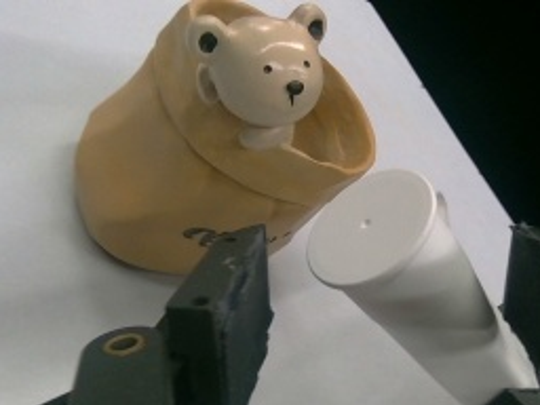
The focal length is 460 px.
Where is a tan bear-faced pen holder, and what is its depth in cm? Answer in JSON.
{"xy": [178, 182], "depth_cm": 13.4}
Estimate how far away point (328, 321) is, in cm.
22.1
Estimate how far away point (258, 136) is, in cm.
12.0
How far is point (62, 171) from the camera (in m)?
0.163
